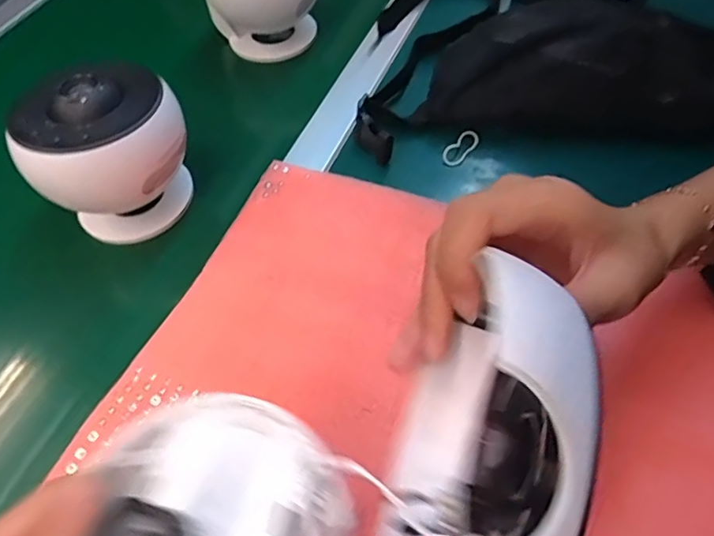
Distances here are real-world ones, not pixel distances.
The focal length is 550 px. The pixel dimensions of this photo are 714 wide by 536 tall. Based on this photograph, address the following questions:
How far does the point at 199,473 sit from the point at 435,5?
21.69 inches

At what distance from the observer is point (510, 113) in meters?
0.462

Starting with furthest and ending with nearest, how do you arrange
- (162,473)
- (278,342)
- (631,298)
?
(278,342) → (162,473) → (631,298)

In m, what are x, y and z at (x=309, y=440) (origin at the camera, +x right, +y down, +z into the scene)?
(-0.019, 0.068, 0.224)

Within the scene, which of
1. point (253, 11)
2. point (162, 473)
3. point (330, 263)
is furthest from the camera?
point (253, 11)

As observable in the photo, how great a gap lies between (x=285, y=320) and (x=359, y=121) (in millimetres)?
191

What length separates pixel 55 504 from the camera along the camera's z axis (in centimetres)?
22.2

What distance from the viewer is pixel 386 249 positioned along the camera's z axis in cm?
41.2

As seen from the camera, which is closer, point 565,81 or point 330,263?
point 330,263

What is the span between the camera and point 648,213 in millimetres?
256

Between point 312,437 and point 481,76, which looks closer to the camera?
point 312,437

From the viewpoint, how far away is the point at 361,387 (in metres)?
0.352

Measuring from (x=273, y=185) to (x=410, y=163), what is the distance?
118 mm

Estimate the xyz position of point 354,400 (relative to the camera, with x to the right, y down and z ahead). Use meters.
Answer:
(-0.001, 0.081, 0.348)

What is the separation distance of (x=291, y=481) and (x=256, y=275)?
7.98 inches

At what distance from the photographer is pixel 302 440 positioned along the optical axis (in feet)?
0.739

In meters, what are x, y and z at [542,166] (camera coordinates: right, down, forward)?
(0.161, -0.089, 0.478)

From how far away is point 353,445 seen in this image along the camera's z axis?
13.18 inches

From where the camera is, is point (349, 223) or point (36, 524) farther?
point (349, 223)

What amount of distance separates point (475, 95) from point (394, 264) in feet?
0.575

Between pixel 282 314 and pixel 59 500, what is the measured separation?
180mm

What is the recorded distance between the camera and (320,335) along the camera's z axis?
0.372 m

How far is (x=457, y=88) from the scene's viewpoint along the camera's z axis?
0.476 meters
